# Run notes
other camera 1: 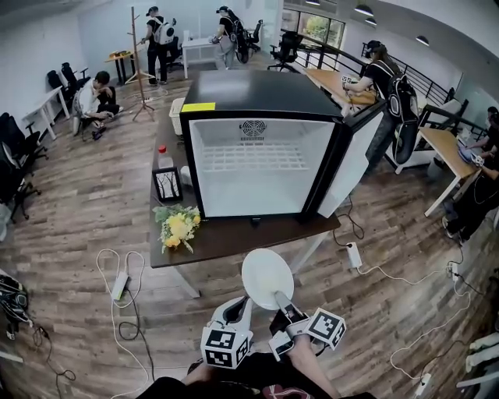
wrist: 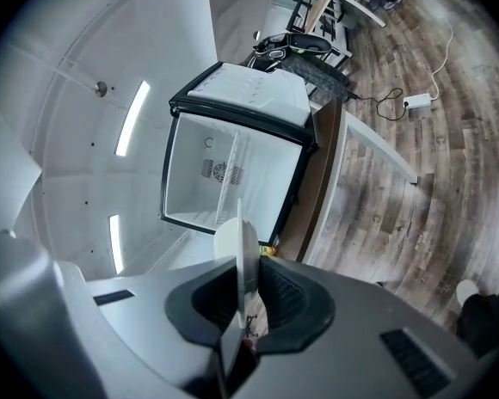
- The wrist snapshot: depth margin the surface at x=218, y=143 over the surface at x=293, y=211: 0.117 m
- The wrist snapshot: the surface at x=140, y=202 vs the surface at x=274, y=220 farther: The surface at x=140, y=202
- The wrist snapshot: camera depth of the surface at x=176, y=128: 0.366 m
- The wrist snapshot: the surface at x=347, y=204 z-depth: 1.026 m
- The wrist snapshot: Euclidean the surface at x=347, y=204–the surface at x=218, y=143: 1.188 m
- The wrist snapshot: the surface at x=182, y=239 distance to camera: 4.913 m
